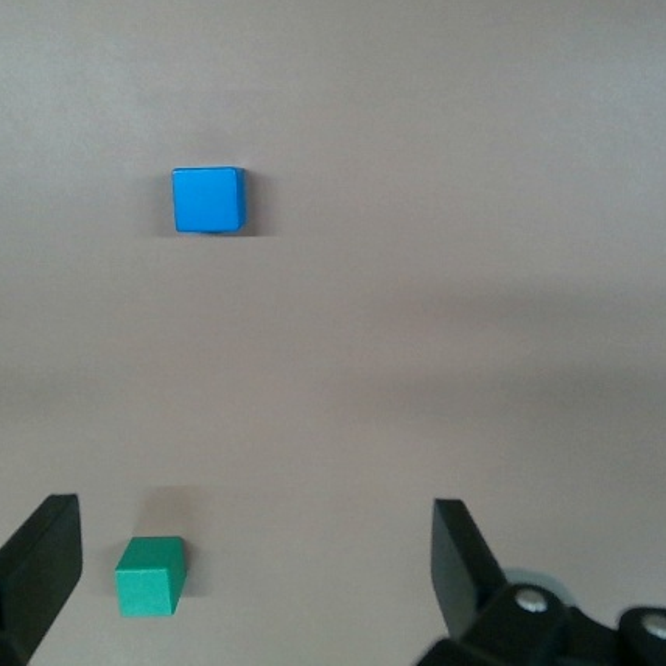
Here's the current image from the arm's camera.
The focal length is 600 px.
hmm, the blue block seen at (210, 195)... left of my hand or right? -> Left.
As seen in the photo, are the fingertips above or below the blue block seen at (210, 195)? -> Below.
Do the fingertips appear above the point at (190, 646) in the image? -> Yes.
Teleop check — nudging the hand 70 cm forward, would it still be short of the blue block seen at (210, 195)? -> No.
